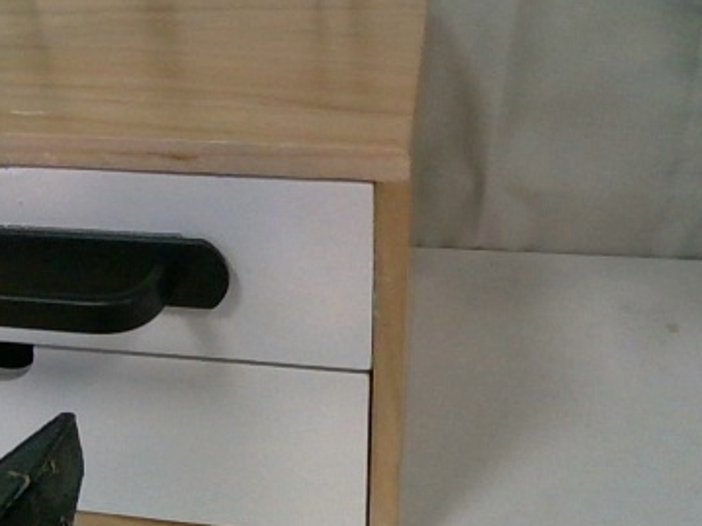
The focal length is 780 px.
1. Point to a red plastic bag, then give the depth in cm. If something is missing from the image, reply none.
none
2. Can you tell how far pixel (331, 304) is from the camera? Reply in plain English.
The distance from the camera to pixel (331, 304) comes out to 28.5 cm.
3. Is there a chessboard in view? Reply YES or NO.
NO
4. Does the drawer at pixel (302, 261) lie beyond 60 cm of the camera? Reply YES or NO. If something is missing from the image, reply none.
NO
